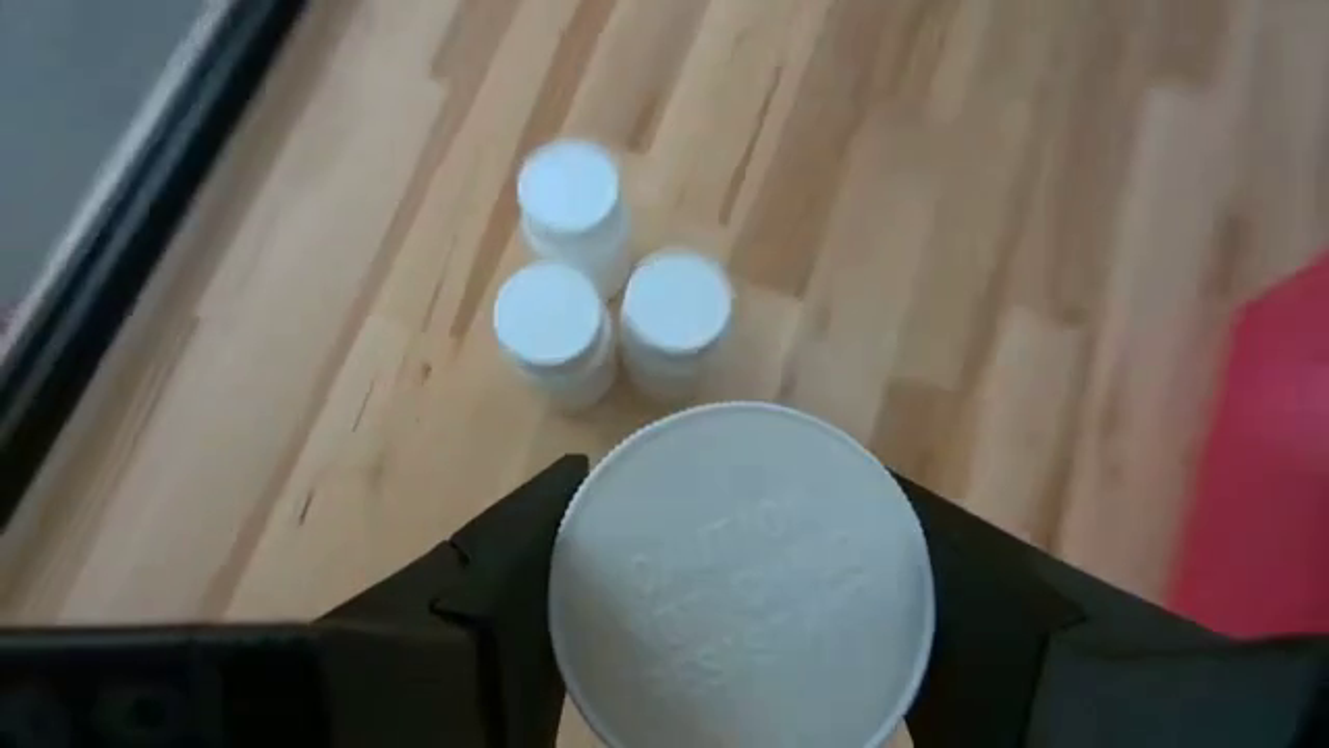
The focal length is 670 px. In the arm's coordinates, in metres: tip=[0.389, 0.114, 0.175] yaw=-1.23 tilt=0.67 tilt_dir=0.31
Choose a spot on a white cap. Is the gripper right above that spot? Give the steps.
White cap: at (740, 572)
Going straight down, the gripper lands at: (731, 497)
Offset right in the picture ~ -0.002 m
Offset up in the picture ~ -0.013 m
Picture right, in the arm's axes = (cos(yaw), sin(yaw)) = (cos(-1.23), sin(-1.23)) = (0.334, -0.942)
Picture up, in the arm's axes = (-sin(yaw), cos(yaw)) = (0.942, 0.334)
Move = offset right * picture right + offset up * picture up = -0.002 * (0.334, -0.942) + (-0.013) * (0.942, 0.334) = (-0.013, -0.002) m
Target = tip + move = (0.389, 0.114) + (-0.013, -0.002) = (0.376, 0.112) m
Length of the move = sqrt((-0.013)**2 + (-0.002)**2) = 0.013 m
Lined up (within 0.02 m)? 0.013 < 0.02, so yes
